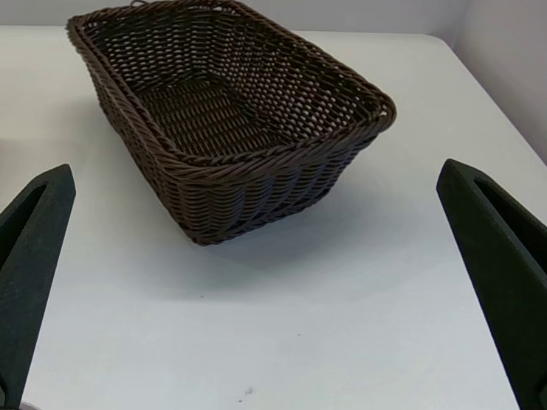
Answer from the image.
**Question:** Tell me if the spot at [348, 2] is farther away than the spot at [425, 307].
**Answer:** Yep.

**Question:** Tell me if the spot at [122, 161] is farther away than the spot at [88, 284].
**Answer:** Yep.

**Question:** Tell me if the spot at [71, 406] is farther away than the spot at [365, 102].
**Answer:** Nope.

**Question:** If I'm looking through this camera, how far away is the spot at [206, 402]? In millimetres, please. A rough figure will do.
**Answer:** 296 mm.

**Question:** Distance of the spot at [365, 102] relative to the spot at [71, 406]? In millimetres, please. A rough figure will do.
**Answer:** 327 mm.

**Question:** Estimate how far the spot at [88, 284] lies from the spot at [122, 161] in the physical scene. In millimetres, please. A rough figure will do.
**Answer:** 158 mm.

